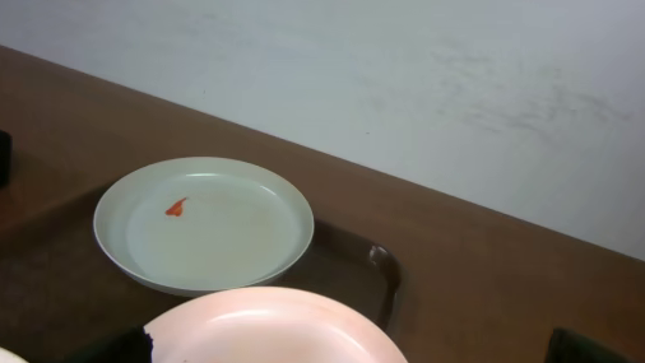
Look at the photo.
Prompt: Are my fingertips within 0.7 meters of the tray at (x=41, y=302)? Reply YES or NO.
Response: YES

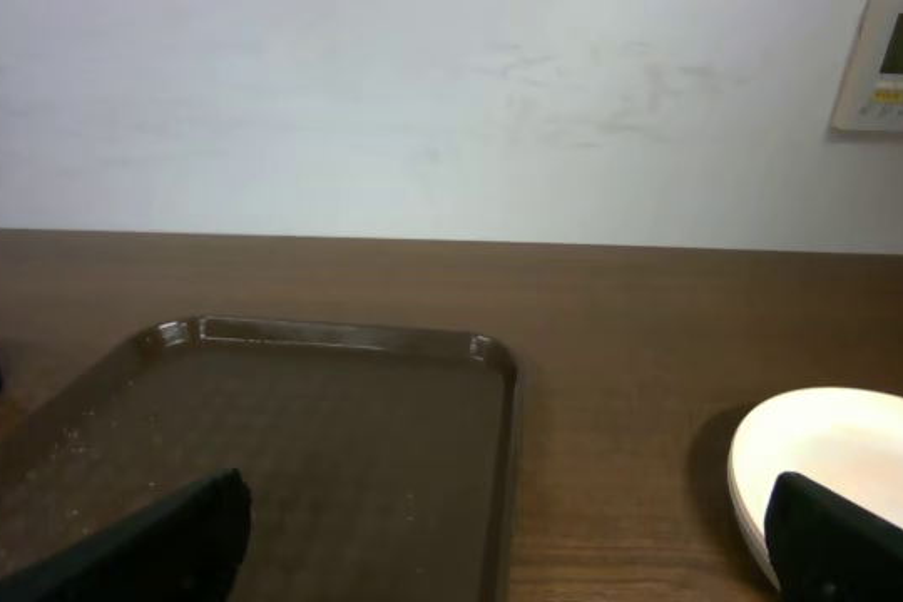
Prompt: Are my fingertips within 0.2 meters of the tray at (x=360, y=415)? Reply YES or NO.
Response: NO

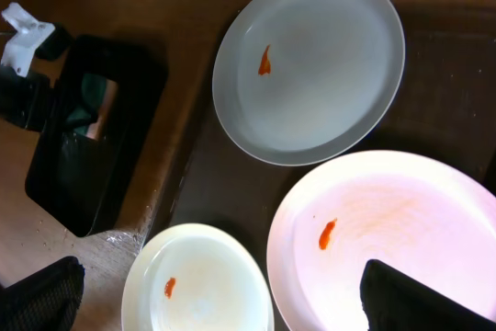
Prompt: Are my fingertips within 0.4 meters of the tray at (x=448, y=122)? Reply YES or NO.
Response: YES

